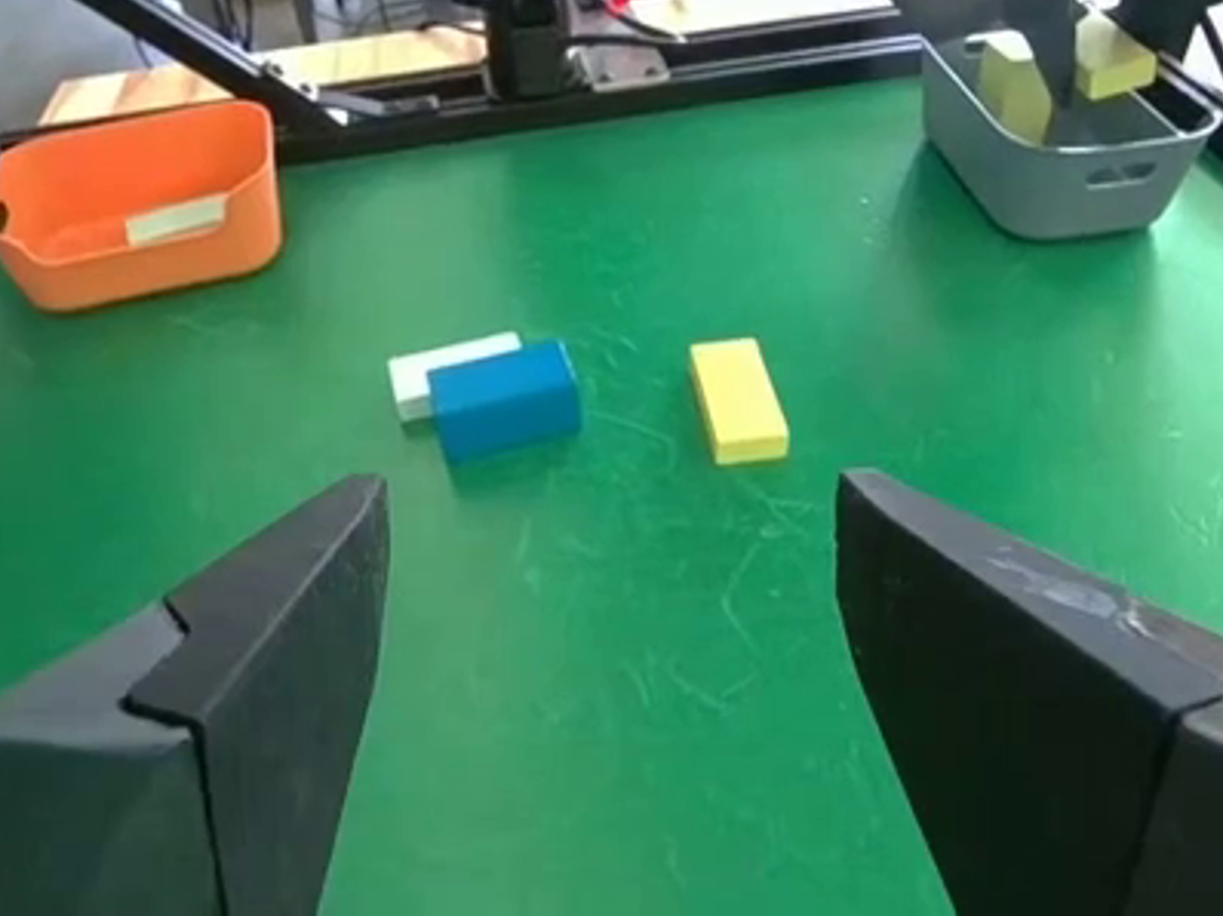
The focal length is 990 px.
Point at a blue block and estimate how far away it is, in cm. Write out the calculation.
Position in the image: (505, 394)
Opposite edges: (433, 418), (573, 383)
Apparent span = sqrt((573 - 433)**2 + (418 - 383)**2) = 144 px
Physical span ~ 6.0 cm
Depth = focal length * physical span / apparent span = 990 * 6.0 / 144 = 41.2 cm
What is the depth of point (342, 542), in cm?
8.5
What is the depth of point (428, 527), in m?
0.399
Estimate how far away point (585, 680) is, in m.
0.342
